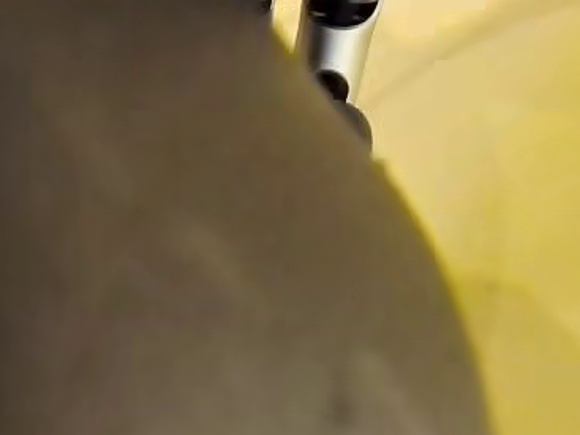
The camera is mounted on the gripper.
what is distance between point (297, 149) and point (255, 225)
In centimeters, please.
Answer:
1.6cm.
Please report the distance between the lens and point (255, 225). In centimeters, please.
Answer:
7.1cm.
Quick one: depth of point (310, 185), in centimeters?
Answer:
8.0cm.
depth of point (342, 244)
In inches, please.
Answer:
3.3in.
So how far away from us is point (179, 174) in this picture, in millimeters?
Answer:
65mm.
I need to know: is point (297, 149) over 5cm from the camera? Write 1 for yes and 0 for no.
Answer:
1
